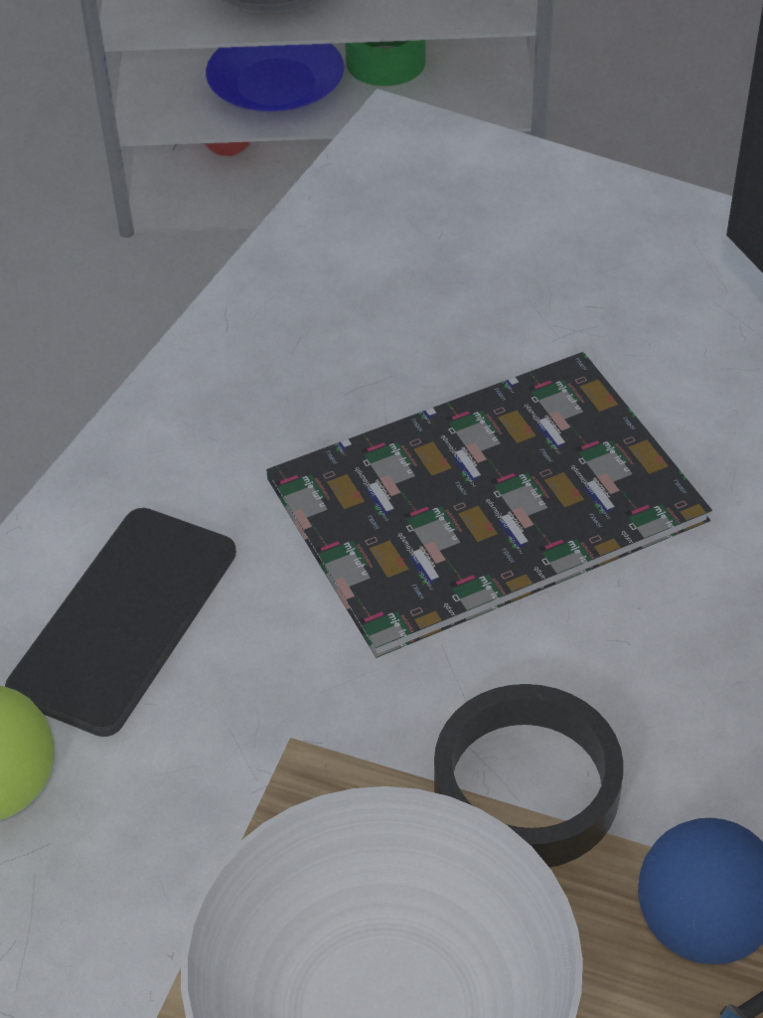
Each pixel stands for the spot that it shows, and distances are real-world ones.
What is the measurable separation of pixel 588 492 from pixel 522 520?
0.04m

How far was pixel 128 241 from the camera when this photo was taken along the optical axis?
242.0cm

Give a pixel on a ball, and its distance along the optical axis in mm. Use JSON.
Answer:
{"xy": [704, 891], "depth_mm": 810}

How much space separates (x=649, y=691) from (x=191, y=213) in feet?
5.31

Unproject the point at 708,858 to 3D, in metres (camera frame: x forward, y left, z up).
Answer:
(0.816, -0.147, -0.157)

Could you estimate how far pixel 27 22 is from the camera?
275.7 cm

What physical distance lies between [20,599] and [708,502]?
39.4cm

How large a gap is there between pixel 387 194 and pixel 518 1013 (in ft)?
1.98

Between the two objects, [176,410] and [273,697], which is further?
[176,410]

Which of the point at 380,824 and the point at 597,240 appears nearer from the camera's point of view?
the point at 380,824

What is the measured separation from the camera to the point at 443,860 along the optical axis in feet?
2.83

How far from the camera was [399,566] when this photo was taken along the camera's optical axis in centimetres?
100.4

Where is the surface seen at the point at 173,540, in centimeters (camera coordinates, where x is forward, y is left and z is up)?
(102.2, 11.7, -1.8)

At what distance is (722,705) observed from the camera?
950 mm

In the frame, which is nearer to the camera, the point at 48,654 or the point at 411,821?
the point at 411,821

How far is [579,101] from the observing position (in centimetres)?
259.7

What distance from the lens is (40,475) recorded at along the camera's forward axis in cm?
214.6

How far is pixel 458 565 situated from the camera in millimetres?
1003
